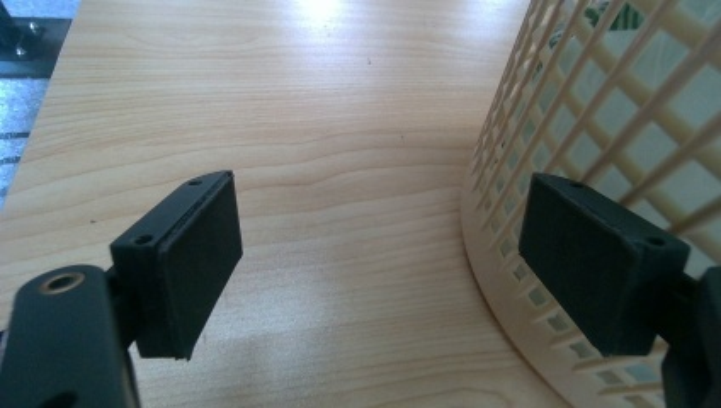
range to the spot at (432,238) (centimeters):
17.9
the spot at (478,79) farther than the spot at (179,67) by (centimeters):
4.0
the spot at (257,225) camera range (centimeters):
16.9
measured distance the spot at (432,238) to the spot at (257,225) (centimeters):
8.3
the spot at (228,385) camera depth (centimeters):
13.1
closer one (the spot at (259,50), the spot at (415,344)):
spot at (415,344)
